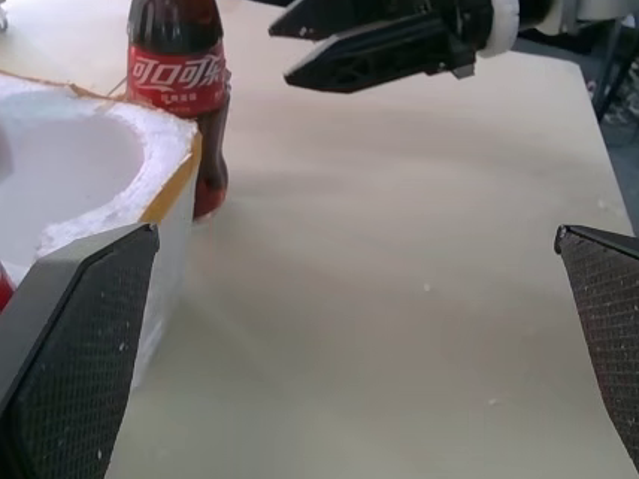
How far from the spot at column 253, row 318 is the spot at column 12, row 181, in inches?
Around 5.0 inches
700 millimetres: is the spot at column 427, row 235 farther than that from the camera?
Nope
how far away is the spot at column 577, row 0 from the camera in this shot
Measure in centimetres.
Around 28.8 centimetres
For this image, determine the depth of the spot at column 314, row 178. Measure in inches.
Around 15.5 inches
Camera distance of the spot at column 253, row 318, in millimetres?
Around 299 millimetres
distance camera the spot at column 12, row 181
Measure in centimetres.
Around 24.5 centimetres
